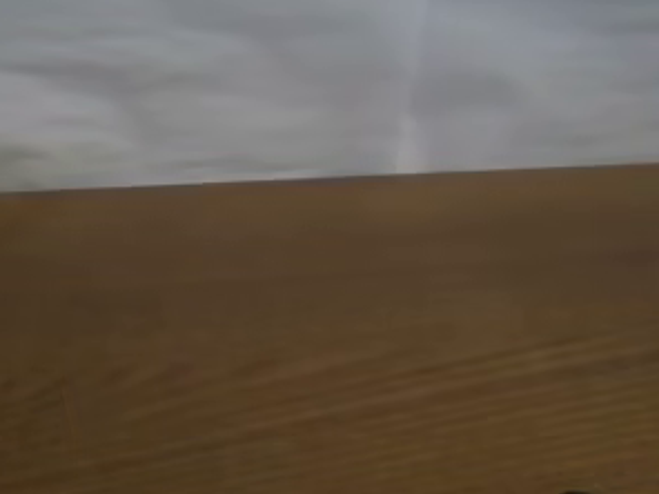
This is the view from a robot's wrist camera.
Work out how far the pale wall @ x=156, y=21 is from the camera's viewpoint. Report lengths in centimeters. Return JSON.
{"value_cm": 57.0}
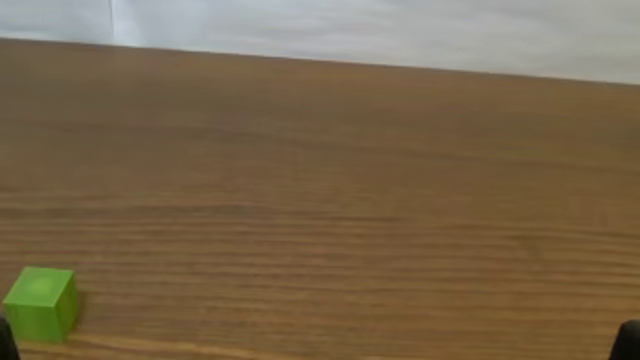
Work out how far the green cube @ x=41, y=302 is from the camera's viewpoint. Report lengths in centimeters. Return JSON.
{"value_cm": 30.0}
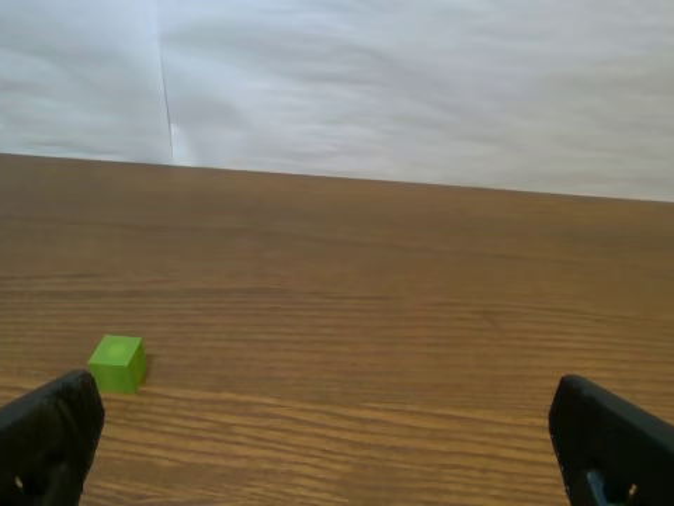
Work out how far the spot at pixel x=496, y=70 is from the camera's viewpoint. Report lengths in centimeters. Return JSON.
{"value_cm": 56.1}
